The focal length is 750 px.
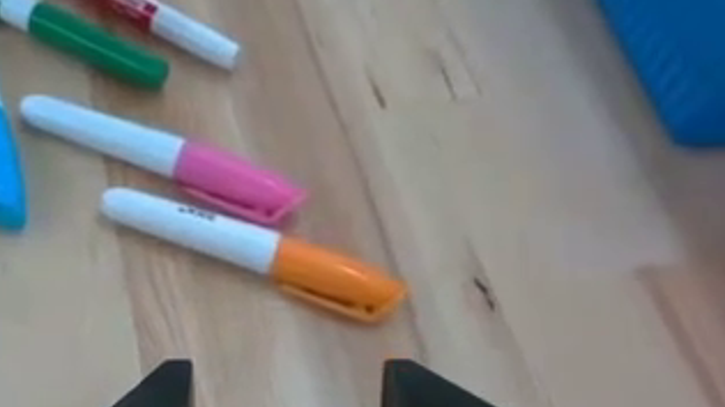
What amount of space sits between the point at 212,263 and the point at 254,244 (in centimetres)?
1.5

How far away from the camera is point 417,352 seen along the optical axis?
0.212 m

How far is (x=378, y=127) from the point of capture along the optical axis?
0.251m

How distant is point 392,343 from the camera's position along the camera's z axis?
0.211 metres

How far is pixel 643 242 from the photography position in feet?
0.838

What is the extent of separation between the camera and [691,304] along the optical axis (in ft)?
0.811

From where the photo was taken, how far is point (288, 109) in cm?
24.5

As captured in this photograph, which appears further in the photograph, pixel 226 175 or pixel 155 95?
pixel 155 95

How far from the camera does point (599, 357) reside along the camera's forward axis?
228 mm

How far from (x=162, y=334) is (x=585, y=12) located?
0.680 feet

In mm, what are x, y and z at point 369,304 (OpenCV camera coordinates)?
(1, 28, 207)

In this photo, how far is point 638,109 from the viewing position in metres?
0.287

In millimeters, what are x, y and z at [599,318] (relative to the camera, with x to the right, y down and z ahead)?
(68, 34, 235)

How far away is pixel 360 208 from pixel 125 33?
0.320ft

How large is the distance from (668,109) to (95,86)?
0.631 ft

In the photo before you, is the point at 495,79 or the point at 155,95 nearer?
the point at 155,95

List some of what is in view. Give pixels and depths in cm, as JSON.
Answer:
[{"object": "orange-capped marker", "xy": [249, 251], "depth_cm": 20.2}]

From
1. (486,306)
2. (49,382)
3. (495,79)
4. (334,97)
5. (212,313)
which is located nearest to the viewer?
(49,382)
